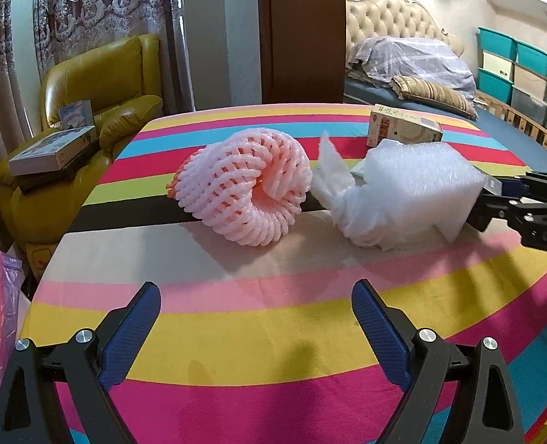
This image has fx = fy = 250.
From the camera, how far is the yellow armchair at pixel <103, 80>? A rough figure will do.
97 centimetres
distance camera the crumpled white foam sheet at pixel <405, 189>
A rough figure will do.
13 centimetres
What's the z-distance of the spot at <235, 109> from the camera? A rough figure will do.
44 centimetres
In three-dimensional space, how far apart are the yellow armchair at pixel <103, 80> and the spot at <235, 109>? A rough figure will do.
117 centimetres
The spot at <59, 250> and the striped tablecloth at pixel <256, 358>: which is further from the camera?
the spot at <59, 250>
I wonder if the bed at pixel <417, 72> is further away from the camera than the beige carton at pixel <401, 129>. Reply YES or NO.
YES
